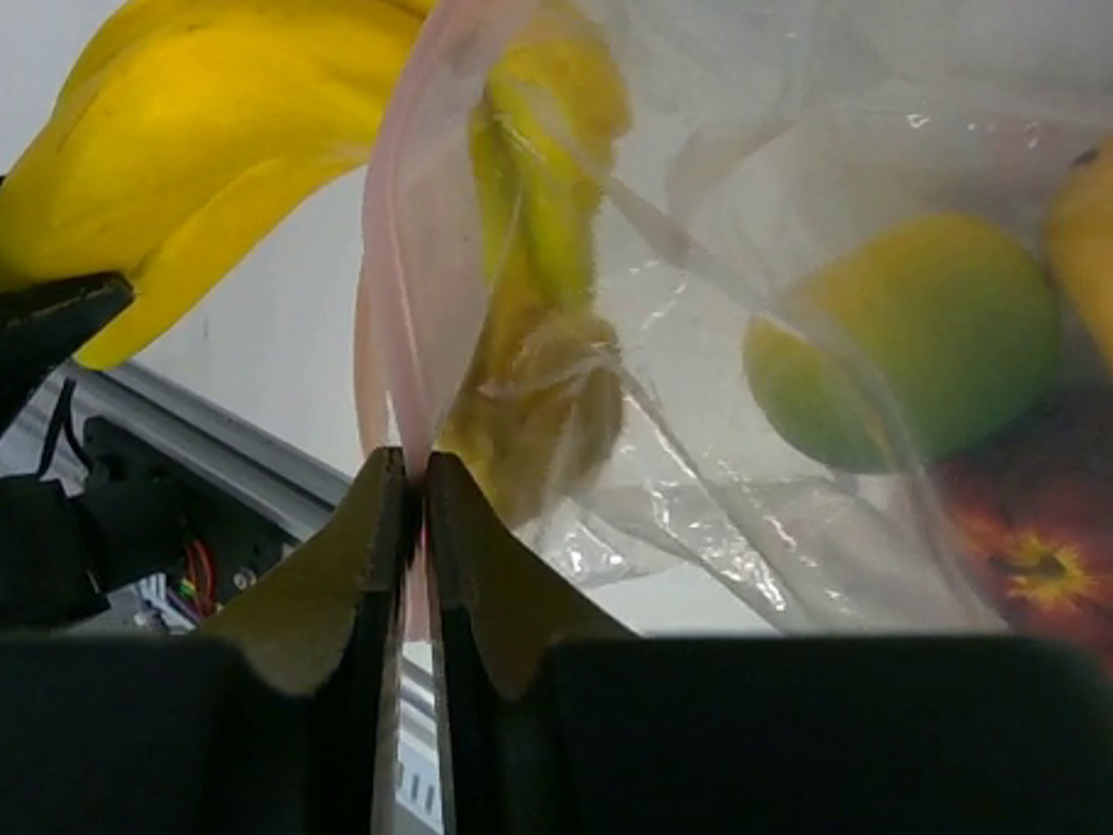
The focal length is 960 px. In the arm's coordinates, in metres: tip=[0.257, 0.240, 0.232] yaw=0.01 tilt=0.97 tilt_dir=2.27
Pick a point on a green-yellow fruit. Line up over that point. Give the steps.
Green-yellow fruit: at (943, 308)
Where the gripper would land: (851, 318)
Gap right in the picture ≈ 0.026 m
Gap up in the picture ≈ 0.006 m
Picture right, in the arm's axes = (cos(yaw), sin(yaw)) = (cos(0.01), sin(0.01)) = (1.000, 0.010)
Picture up, in the arm's axes = (-sin(yaw), cos(yaw)) = (-0.010, 1.000)
Move = gap right × picture right + gap up × picture up = 0.026 × (1.000, 0.010) + 0.006 × (-0.010, 1.000) = (0.026, 0.006) m
Goal = tip + move = (0.257, 0.240) + (0.026, 0.006) = (0.283, 0.246) m
Distance to move = √(0.026² + 0.006²) = 0.027 m
Lined up before moving (within 0.02 m)? 0.027 ≥ 0.02, so no
